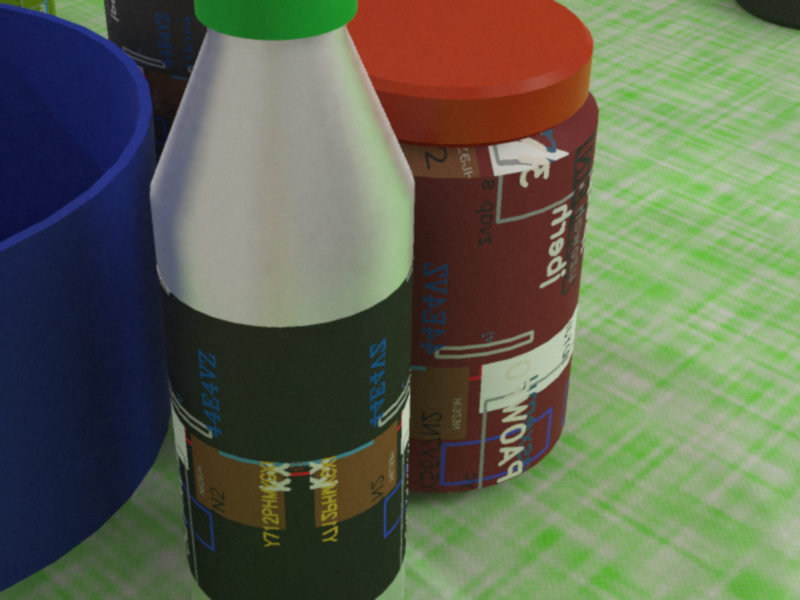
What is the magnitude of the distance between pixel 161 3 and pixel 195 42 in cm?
1.4

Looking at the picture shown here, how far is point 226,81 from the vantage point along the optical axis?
24.1 cm

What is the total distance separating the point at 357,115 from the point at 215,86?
27 mm

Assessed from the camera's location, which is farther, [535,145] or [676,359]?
[676,359]

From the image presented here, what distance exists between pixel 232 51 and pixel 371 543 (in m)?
0.118

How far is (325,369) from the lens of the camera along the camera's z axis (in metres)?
0.262

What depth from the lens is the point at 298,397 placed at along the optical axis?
26.4 cm

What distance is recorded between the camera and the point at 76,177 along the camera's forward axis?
1.347 ft

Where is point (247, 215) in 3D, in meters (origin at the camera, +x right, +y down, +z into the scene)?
(-0.028, -0.016, 0.244)

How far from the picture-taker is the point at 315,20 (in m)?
0.234

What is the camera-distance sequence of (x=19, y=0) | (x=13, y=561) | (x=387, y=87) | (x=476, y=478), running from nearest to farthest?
(x=387, y=87) → (x=13, y=561) → (x=476, y=478) → (x=19, y=0)

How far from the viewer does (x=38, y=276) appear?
29.4cm

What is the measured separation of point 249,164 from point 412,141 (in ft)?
0.211

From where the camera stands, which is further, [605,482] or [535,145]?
[605,482]

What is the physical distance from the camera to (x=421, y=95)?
0.955 feet

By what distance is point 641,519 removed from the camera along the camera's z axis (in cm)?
35.4

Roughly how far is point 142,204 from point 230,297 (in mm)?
87

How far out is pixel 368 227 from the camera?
0.250 meters

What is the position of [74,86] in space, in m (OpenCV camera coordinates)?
(-0.096, -0.063, 0.391)

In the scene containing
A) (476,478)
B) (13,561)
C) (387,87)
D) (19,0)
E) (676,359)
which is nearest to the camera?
(387,87)

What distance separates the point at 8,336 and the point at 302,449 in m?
0.074

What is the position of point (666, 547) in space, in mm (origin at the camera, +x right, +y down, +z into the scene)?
(69, 64, 345)
